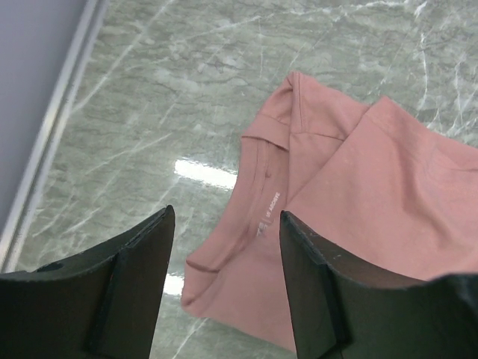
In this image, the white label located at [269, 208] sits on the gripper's right.
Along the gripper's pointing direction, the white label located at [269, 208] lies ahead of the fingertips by 8 centimeters.
